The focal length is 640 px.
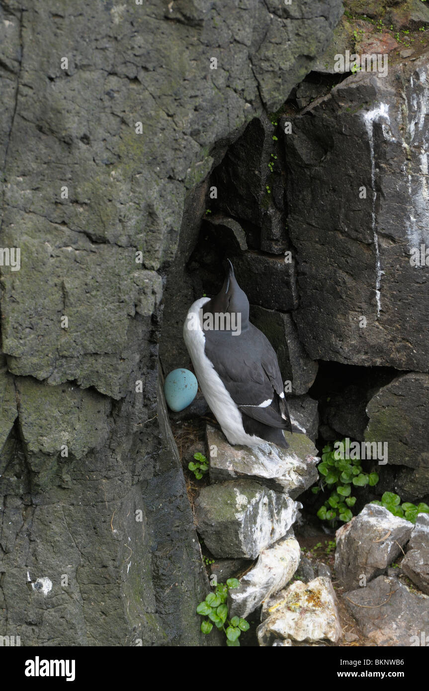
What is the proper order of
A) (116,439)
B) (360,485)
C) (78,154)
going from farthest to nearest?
(360,485), (116,439), (78,154)

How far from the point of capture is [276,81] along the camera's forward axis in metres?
4.11

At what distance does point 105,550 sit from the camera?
165 inches

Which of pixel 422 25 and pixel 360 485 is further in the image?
pixel 360 485

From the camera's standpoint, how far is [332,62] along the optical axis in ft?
17.0

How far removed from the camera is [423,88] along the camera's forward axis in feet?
16.3

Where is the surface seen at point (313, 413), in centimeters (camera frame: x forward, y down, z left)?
(653, 69, -101)

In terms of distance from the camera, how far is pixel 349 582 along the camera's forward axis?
5598mm

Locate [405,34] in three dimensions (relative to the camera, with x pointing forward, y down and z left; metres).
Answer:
(5.32, -2.57, -1.58)

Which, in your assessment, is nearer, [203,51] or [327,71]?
[203,51]

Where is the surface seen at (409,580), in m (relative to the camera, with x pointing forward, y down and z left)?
(5.32, 1.94, -1.61)

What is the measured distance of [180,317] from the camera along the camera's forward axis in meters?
6.04

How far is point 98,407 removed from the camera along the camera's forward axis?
13.1 feet

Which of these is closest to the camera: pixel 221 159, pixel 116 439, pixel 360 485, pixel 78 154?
pixel 78 154

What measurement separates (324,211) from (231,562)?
3.00 metres

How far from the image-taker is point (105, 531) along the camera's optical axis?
418 centimetres

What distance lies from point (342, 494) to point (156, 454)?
106 inches

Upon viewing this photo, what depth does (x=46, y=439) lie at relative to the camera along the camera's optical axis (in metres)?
3.78

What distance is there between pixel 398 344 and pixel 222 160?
7.36 ft

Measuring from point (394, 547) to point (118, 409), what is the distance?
284cm

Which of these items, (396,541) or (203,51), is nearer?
(203,51)

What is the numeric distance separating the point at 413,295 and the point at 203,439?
7.11 ft

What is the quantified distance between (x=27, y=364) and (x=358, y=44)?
376cm
